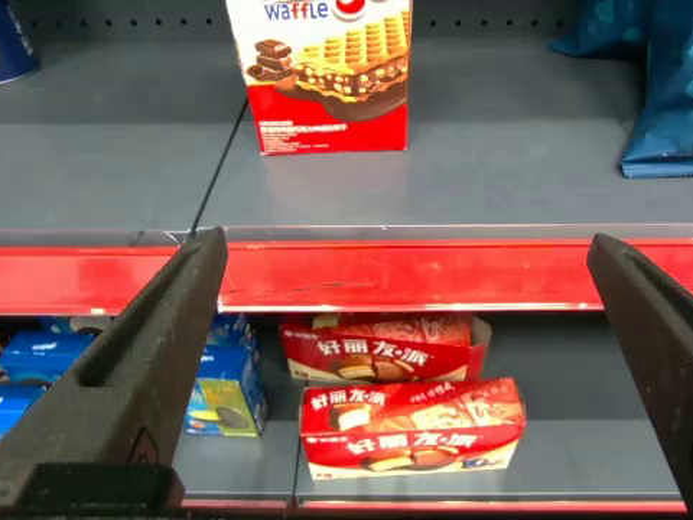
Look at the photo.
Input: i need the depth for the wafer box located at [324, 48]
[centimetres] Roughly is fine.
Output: Roughly 29 cm.
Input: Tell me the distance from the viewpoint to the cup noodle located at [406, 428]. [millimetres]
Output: About 521 mm.
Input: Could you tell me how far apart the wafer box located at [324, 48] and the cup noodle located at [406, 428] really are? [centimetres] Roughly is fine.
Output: Best guess: 39 cm.
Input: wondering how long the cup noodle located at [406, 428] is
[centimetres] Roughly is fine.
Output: Looks like 24 cm.
